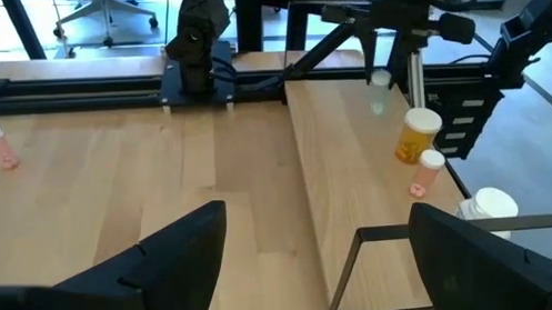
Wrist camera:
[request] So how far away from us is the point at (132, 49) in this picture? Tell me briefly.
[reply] 233.5 centimeters from the camera.
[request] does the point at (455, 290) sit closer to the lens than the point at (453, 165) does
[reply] Yes.
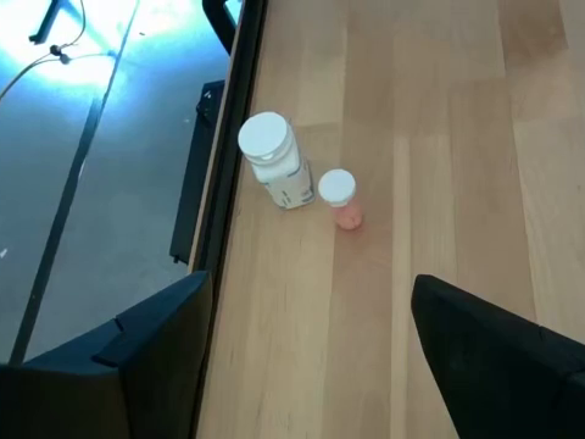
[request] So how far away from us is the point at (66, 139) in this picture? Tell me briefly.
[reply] 187.5 centimeters from the camera.
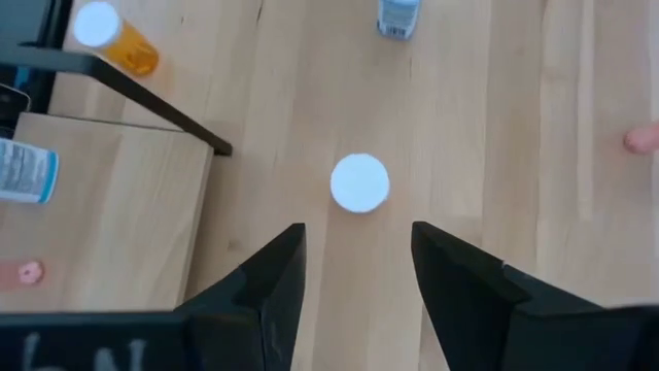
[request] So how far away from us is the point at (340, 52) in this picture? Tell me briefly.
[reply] 34.2 centimeters from the camera.
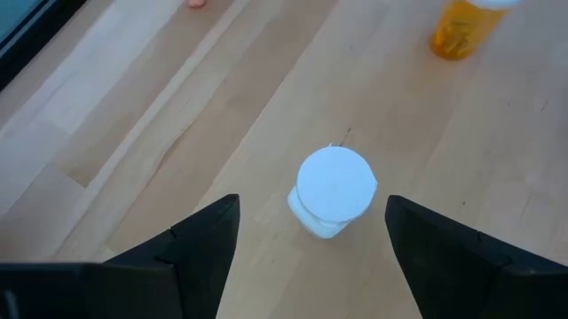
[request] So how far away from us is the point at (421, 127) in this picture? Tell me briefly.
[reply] 23.6 centimeters from the camera.
